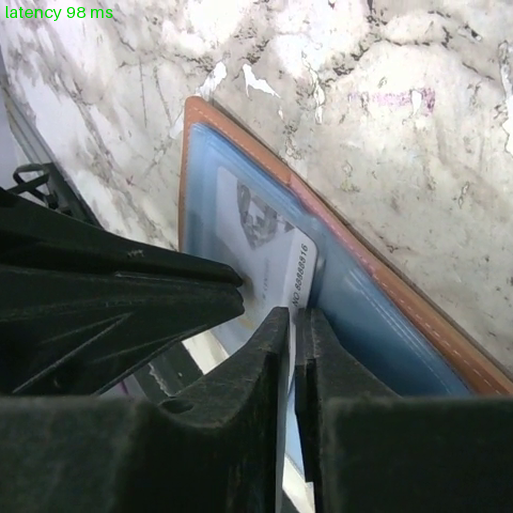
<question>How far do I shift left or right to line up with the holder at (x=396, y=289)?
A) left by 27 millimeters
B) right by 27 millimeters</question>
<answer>B</answer>
